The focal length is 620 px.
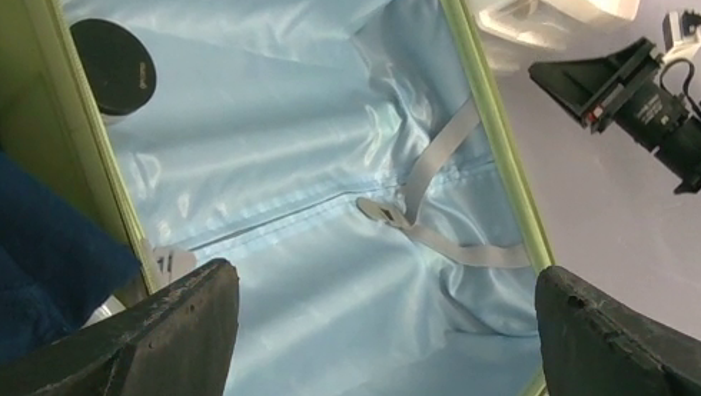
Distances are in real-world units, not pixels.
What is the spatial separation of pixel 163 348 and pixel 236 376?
32.6 centimetres

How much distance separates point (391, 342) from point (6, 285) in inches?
14.20

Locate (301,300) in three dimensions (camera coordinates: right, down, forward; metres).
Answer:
(-0.037, 0.080, 0.482)

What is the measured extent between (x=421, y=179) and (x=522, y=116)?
0.29 meters

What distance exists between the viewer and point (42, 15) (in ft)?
0.92

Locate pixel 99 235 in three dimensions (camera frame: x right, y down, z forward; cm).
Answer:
(-10.0, 1.5, 25.4)

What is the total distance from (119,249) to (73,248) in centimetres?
1.7

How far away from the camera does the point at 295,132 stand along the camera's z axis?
526 mm

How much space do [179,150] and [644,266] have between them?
2.004ft

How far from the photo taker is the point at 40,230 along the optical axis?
24.3 cm

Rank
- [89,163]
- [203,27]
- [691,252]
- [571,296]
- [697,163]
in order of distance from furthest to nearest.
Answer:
[691,252] > [697,163] > [203,27] > [89,163] > [571,296]

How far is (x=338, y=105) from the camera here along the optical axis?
0.58m

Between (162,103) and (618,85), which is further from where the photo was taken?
(618,85)

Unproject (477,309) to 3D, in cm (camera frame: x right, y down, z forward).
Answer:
(12.8, 11.2, 61.3)

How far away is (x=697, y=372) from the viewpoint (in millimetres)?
75

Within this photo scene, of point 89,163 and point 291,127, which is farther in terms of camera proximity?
point 291,127

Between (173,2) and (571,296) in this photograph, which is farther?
(173,2)

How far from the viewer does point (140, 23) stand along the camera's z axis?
442mm

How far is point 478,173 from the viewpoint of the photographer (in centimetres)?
61.4

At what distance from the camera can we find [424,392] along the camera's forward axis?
55.3 cm

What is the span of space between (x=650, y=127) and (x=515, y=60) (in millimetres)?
196

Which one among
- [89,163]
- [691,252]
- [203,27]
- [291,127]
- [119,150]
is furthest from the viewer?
[691,252]

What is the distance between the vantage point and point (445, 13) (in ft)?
1.96
